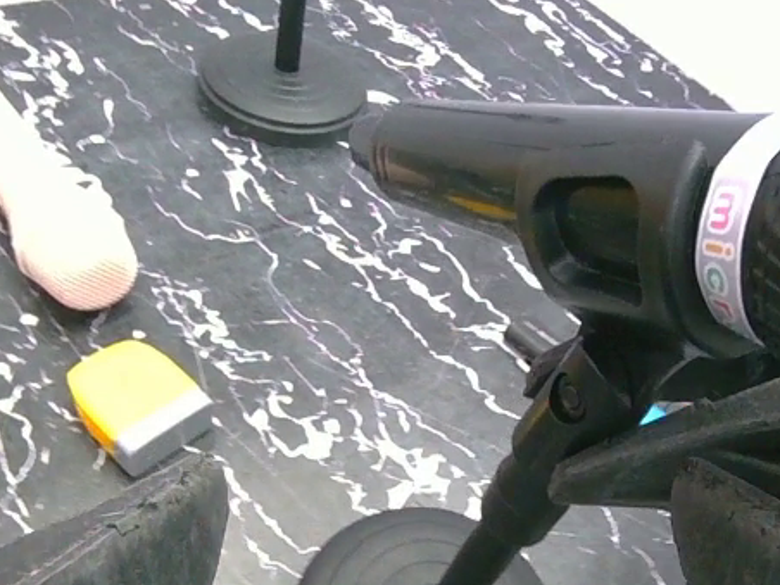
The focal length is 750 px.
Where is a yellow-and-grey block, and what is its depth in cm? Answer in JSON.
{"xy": [145, 409], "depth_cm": 31.1}
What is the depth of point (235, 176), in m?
0.44
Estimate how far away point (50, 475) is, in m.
0.31
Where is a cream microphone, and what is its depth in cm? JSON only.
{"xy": [68, 230], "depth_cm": 33.3}
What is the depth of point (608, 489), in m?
0.17
